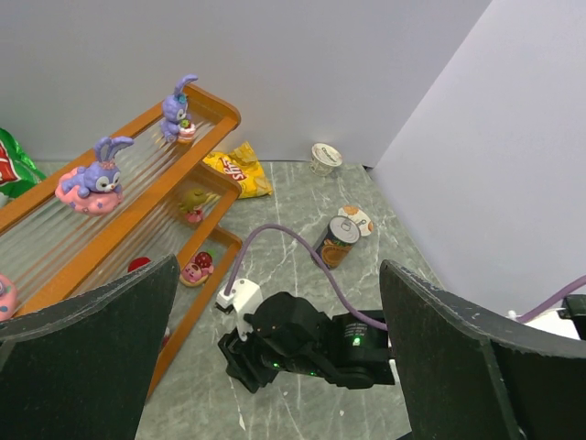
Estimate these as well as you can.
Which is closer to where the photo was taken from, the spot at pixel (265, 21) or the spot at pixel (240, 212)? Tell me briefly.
The spot at pixel (265, 21) is closest.
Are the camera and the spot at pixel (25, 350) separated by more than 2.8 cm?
yes
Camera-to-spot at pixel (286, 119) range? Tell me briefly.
I'd say 90.1 cm.
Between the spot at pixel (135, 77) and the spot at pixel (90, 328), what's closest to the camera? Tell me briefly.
The spot at pixel (90, 328), it seems.
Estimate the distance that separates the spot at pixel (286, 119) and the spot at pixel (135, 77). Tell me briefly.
That's roughly 36.4 cm.
